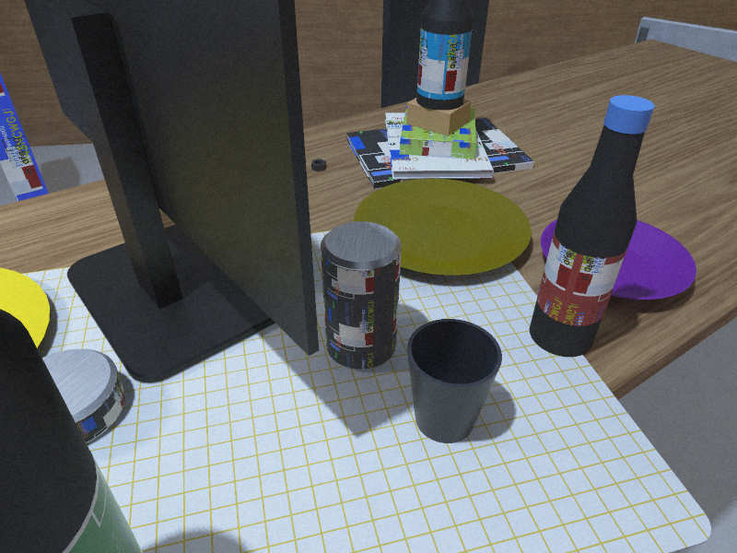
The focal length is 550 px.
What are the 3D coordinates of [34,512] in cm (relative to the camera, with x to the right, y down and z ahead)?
(-12.2, 8.6, 20.3)

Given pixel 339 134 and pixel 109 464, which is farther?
pixel 339 134

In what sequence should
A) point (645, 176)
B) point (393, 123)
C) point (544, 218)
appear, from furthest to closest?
1. point (393, 123)
2. point (645, 176)
3. point (544, 218)

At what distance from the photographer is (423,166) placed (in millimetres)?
770

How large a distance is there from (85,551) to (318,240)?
1.521 feet

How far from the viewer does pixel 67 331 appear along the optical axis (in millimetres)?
541

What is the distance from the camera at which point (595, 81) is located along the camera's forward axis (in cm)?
111.3

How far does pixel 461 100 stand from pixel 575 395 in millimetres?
464

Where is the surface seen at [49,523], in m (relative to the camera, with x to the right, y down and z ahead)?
(-0.121, 0.094, 0.211)

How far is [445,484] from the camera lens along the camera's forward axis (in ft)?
1.363

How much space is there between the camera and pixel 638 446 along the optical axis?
44.2cm

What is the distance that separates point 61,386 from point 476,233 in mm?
462

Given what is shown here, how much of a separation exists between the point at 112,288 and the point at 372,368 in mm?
289

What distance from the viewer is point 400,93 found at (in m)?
1.727

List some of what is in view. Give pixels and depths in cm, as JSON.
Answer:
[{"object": "cup", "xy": [450, 363], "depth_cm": 45.9}, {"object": "plate", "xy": [449, 225], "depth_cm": 68.5}, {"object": "can", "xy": [360, 293], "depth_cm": 44.3}, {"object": "bottle", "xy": [591, 235], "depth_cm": 43.7}]

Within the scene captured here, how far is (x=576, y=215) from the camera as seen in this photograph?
440mm

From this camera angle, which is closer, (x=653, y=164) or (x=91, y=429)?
(x=91, y=429)

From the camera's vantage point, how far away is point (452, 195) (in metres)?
0.728
